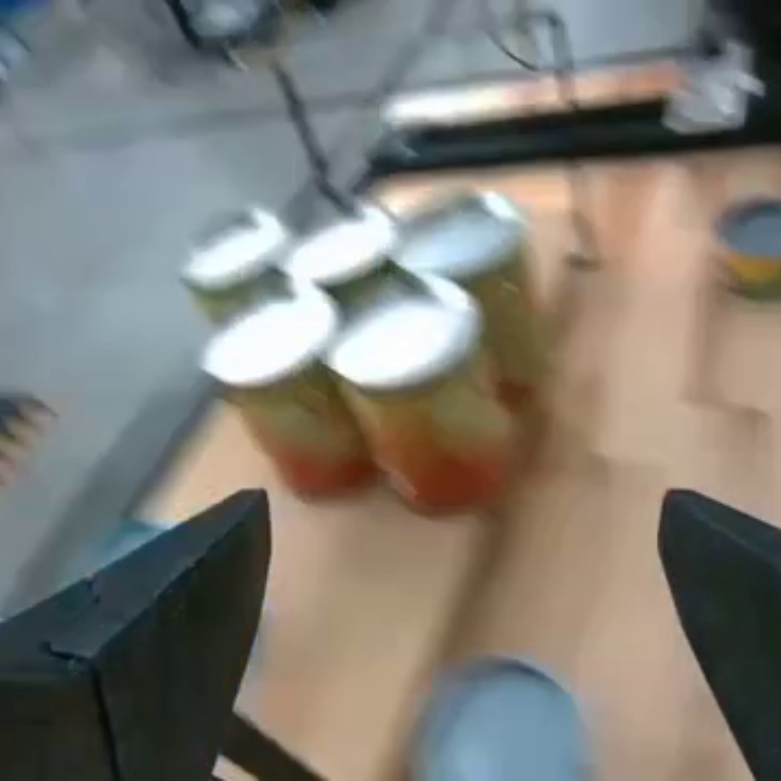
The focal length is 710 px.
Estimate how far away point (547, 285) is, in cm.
44.9
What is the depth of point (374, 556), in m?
0.34
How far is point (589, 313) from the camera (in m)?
0.48
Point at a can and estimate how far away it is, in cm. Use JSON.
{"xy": [263, 356], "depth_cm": 32.1}
